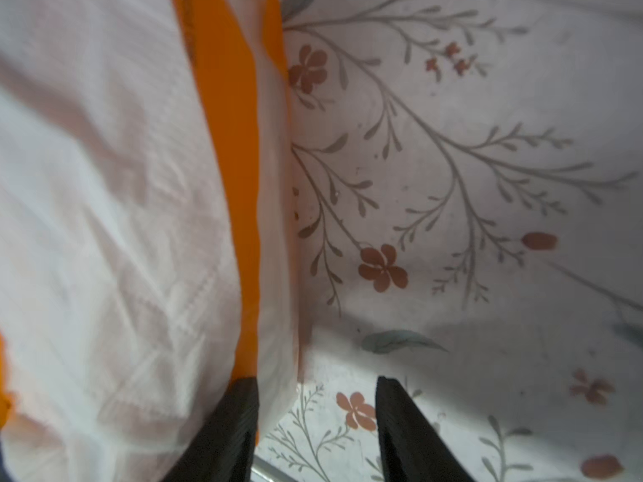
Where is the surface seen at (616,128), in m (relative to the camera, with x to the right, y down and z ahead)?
(0.076, -0.027, 0.074)

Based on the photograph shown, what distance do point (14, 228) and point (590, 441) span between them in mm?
172

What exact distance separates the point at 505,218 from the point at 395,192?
34 millimetres

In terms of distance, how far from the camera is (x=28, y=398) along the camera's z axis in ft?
0.264

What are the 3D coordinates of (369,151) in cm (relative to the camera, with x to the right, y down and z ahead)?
(1.7, -3.0, 10.1)

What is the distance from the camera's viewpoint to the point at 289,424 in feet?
0.478

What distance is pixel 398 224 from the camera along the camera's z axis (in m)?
0.102

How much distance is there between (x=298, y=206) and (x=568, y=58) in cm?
9.1

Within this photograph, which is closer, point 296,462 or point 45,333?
point 45,333

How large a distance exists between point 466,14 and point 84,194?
109 millimetres

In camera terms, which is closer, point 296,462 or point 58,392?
point 58,392

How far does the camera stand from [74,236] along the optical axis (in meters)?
0.064

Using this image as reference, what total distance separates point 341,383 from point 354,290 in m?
0.042

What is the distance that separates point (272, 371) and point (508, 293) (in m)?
0.087

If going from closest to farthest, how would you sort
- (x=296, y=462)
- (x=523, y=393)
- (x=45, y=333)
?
(x=45, y=333), (x=523, y=393), (x=296, y=462)

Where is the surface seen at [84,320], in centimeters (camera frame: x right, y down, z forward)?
(-5.9, 1.9, 7.0)

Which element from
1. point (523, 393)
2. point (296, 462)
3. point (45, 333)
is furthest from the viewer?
point (296, 462)

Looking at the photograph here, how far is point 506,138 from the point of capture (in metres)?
0.084

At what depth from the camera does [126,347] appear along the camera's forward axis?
72mm

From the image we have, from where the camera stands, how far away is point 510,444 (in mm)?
103

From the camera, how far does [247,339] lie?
95 millimetres

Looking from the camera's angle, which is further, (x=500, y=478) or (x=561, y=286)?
(x=500, y=478)

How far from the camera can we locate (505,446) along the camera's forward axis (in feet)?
0.340
